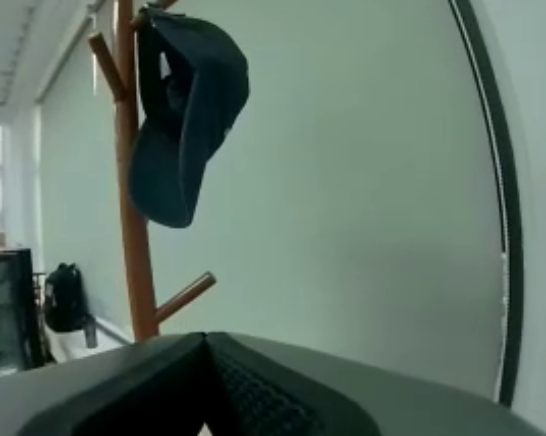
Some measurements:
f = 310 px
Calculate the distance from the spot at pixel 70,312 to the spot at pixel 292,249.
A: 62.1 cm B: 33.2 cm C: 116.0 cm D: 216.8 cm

D

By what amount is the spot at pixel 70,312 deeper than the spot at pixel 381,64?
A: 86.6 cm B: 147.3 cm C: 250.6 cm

B

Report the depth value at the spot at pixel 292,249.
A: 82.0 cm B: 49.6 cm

A

